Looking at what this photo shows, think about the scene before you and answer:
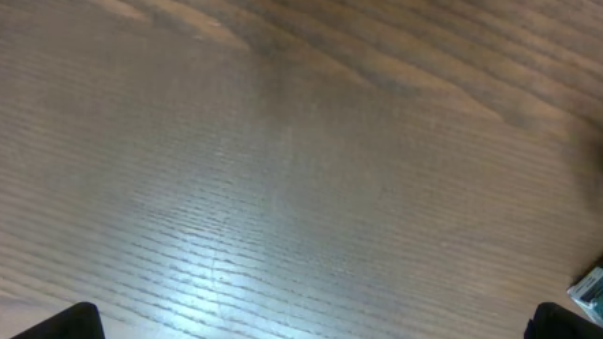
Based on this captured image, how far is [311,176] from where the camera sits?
0.884ft

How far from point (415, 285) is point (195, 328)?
0.140 metres

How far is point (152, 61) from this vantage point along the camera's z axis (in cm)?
25.8

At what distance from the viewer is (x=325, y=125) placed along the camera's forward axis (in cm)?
26.7

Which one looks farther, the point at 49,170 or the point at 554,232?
the point at 554,232

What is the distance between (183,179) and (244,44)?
8.7 cm

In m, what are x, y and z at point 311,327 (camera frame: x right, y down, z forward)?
(0.006, 0.100, 0.278)

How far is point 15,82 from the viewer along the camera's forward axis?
0.256 meters

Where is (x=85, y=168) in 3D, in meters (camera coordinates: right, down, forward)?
(-0.127, -0.001, 0.262)

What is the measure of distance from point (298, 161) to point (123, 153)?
103 millimetres

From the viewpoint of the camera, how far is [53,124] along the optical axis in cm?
25.9

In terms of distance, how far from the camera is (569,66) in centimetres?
27.1

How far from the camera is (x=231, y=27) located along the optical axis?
0.849ft

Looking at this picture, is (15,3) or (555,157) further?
(555,157)

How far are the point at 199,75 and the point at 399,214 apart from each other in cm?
14.6

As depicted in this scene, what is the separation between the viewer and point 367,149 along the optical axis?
27.0 cm

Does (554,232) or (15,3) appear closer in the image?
(15,3)

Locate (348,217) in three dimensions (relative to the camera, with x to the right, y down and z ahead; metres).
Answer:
(0.029, 0.029, 0.273)

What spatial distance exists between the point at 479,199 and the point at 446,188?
23mm

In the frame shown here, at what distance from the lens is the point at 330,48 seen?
26.3 cm

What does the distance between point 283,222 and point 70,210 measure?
0.126m
